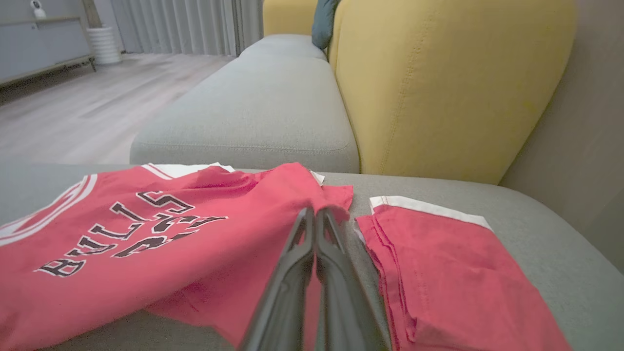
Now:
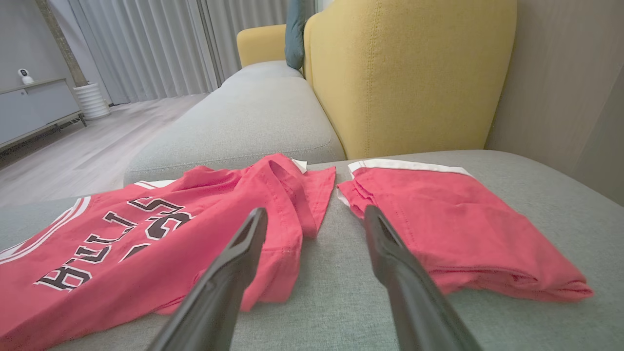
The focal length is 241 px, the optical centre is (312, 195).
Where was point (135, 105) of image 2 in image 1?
[148, 56]
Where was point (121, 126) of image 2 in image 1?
[131, 78]
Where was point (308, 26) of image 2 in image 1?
[341, 6]
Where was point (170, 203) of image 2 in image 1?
[181, 201]
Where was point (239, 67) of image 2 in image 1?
[261, 34]
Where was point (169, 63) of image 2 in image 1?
[189, 17]
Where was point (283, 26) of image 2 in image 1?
[315, 1]
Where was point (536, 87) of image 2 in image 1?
[570, 134]
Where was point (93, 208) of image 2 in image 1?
[100, 192]
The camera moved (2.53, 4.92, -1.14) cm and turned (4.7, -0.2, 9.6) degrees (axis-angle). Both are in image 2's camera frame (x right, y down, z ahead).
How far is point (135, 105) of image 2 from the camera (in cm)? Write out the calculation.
Same point in image 1: (148, 56)
Lens distortion: small
Corrected for the turn = (148, 56) rotated by (-4.7, 0.2, -9.6) degrees = (137, 109)
Disparity in y = 109 - 105 = 4 px, too small to triangulate
Estimated depth: about 312.9 cm
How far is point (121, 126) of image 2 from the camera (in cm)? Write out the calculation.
Same point in image 1: (131, 78)
Lens distortion: small
Corrected for the turn = (131, 78) rotated by (-4.7, 0.2, -9.6) degrees = (123, 132)
Disparity in y = 132 - 126 = 6 px, too small to triangulate
Estimated depth: about 226.4 cm
